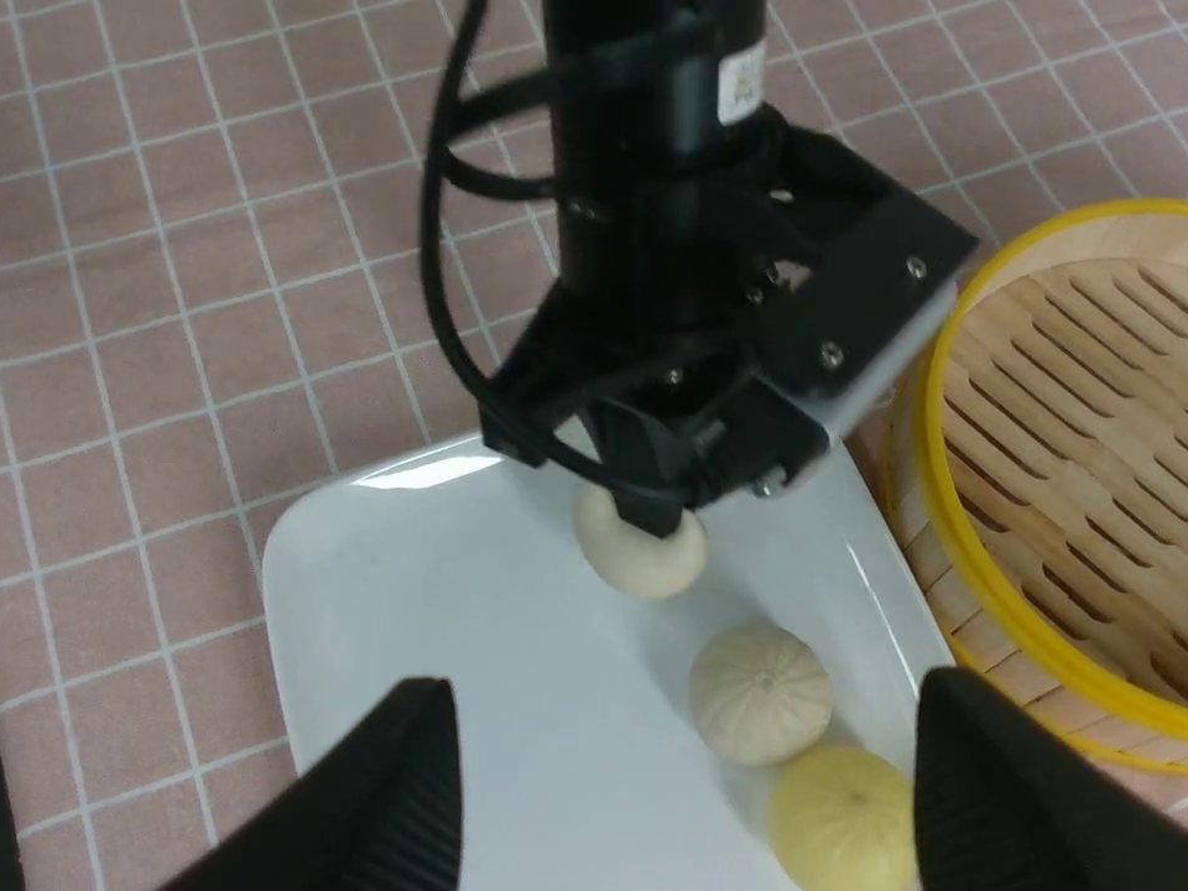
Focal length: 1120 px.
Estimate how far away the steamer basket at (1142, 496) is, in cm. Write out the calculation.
Real span ≈ 22.8 cm
Edges: (1144, 201), (1144, 766)
Span in pixels = 766 - 201 = 565 px
Depth = focal length * real span / span in pixels = 1120 * 22.8 / 565 = 45.2 cm
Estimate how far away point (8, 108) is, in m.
0.536
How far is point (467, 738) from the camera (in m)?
0.425
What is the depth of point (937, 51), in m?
0.585
